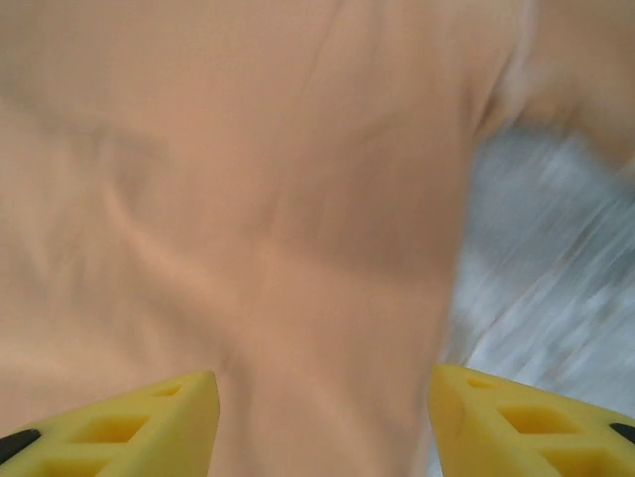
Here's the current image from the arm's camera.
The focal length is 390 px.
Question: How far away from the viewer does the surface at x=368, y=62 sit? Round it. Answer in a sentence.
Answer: It's roughly 22 cm from the lens.

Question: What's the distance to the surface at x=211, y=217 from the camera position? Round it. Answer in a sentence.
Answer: It's roughly 22 cm from the lens.

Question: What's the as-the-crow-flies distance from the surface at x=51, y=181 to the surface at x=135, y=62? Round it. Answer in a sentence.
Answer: It comes to 9 cm.

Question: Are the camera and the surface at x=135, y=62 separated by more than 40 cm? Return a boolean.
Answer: False

